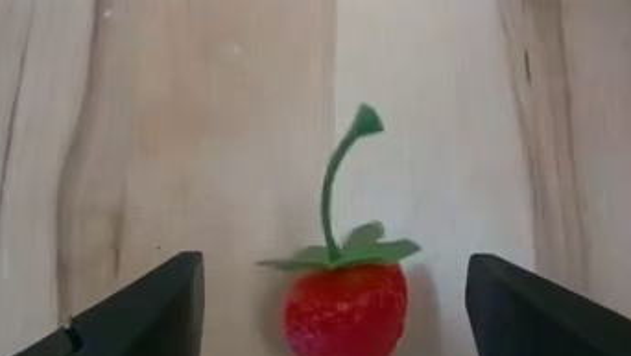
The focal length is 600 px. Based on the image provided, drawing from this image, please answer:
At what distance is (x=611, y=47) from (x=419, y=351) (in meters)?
0.085

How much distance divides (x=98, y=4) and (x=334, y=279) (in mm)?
81

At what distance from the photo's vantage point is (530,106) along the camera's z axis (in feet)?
0.454

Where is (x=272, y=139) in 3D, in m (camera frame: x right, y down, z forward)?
(-0.010, -0.008, 0.129)

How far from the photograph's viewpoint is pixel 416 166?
0.434ft

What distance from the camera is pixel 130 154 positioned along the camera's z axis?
12.5cm

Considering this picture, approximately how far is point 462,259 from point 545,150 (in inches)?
1.25

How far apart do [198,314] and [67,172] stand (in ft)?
0.156

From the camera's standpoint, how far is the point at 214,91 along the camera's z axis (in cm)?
13.0

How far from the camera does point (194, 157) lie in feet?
0.415

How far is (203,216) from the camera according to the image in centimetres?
12.4

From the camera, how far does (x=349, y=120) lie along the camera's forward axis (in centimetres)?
13.2

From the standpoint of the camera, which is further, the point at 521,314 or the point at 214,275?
the point at 214,275

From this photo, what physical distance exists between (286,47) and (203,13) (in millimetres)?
20

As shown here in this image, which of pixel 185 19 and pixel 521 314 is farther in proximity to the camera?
pixel 185 19

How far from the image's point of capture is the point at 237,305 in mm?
121

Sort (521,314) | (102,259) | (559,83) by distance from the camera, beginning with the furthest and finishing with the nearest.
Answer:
(559,83) → (102,259) → (521,314)

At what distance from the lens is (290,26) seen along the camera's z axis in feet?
0.444

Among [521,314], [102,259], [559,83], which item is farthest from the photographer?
[559,83]

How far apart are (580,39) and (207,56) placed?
87mm

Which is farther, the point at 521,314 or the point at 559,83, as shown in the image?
the point at 559,83

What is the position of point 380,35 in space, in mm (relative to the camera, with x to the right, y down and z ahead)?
(15, -33, 138)

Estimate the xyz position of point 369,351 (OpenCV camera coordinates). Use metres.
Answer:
(0.010, 0.032, 0.110)
